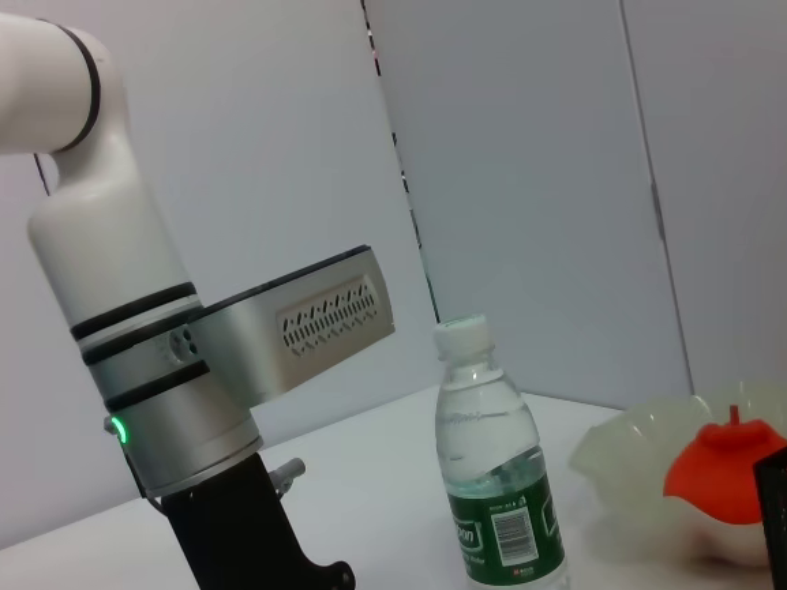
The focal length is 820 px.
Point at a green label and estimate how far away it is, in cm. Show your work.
Position in the image: (508, 532)
Opposite edges: (459, 545), (556, 523)
Span in pixels = √((556 − 459)² + (545 − 523)²) = 99 px
True span ≈ 5.7 cm
Depth = focal length × true span ÷ span in pixels = 820 × 5.7 ÷ 99 = 47.2 cm
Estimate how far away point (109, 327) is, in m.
0.363
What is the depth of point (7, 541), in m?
0.860
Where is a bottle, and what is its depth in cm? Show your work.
Position in the image: (488, 450)
Opposite edges: (445, 483), (543, 461)
Span in pixels = √((543 − 445)² + (483 − 461)²) = 100 px
True span ≈ 5.8 cm
Depth = focal length × true span ÷ span in pixels = 820 × 5.8 ÷ 100 = 47.6 cm
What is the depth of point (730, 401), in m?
0.613
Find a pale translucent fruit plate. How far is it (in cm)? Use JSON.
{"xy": [625, 455], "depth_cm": 59.0}
